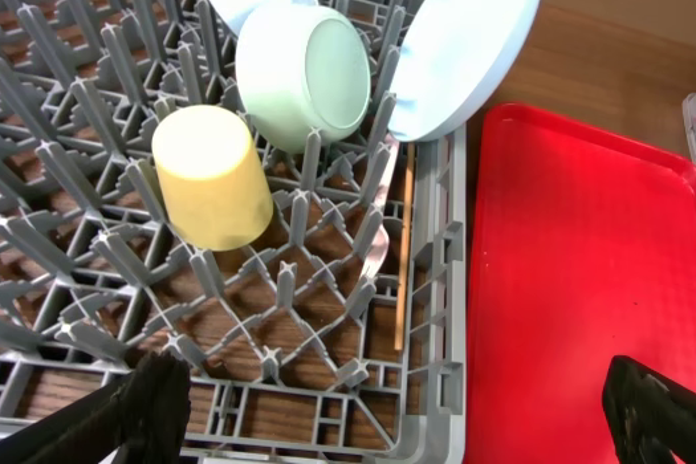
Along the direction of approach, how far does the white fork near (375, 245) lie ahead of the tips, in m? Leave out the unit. 0.238
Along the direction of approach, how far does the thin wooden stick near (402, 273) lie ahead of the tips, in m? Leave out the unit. 0.233
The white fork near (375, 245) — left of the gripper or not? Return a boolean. True
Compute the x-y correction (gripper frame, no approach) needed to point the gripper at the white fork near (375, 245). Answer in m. left: 0.018 and down: 0.097
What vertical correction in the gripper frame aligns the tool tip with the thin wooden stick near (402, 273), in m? down: 0.120
